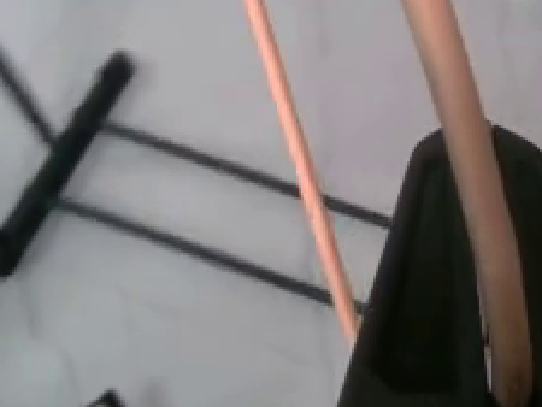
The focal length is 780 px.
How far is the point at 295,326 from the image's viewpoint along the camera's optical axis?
1.17 meters

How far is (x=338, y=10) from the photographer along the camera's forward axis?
1.41m

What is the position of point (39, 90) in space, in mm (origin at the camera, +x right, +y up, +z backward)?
(-376, 190, -1374)

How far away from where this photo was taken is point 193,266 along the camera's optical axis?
1222mm

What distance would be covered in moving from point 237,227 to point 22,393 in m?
0.37

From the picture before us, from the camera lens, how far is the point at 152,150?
4.299ft

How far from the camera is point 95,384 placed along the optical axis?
1160 mm

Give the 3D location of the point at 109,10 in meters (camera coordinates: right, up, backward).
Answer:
(-0.279, 0.343, -1.438)

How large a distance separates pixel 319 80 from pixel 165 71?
0.860 feet

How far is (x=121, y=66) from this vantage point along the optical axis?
1348mm

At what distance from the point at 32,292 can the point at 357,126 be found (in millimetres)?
558

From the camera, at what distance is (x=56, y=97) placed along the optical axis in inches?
53.79

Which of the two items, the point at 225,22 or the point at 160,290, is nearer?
the point at 160,290

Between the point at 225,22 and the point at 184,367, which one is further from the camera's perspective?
the point at 225,22

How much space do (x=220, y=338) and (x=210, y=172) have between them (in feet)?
0.89

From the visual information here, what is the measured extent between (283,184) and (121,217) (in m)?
0.25

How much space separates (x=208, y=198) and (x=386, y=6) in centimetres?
47.9

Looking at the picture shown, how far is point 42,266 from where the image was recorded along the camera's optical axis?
4.075 feet

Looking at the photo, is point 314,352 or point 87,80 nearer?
point 314,352

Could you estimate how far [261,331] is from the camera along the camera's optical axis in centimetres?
117.1

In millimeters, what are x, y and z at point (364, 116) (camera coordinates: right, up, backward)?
(160, 146, -1308)
